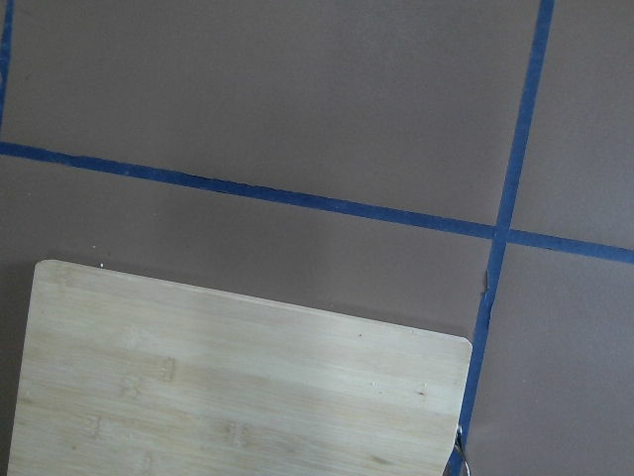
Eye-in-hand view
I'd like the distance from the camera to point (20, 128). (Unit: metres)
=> roughly 0.361 m
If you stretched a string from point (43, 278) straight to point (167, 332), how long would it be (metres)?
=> roughly 0.106 m
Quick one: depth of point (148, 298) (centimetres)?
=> roughly 34.8 cm
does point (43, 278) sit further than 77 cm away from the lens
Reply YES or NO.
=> NO
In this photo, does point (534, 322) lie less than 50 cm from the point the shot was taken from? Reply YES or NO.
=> YES
